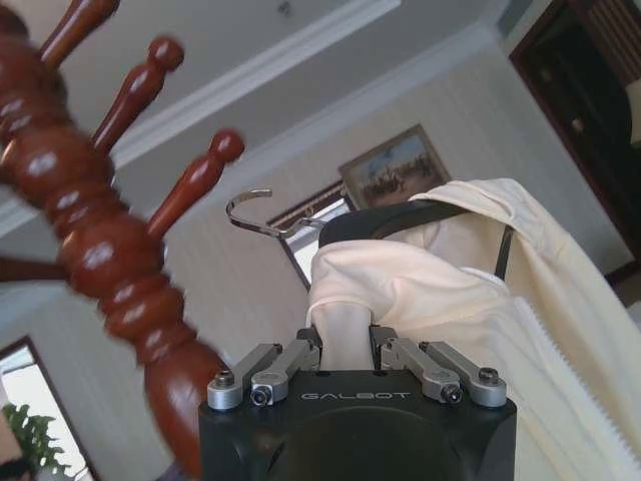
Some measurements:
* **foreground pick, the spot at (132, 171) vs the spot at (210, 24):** The spot at (210, 24).
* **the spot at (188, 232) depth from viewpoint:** 3.48 m.
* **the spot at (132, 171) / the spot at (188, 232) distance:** 0.92 m.
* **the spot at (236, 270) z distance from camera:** 3.45 m.
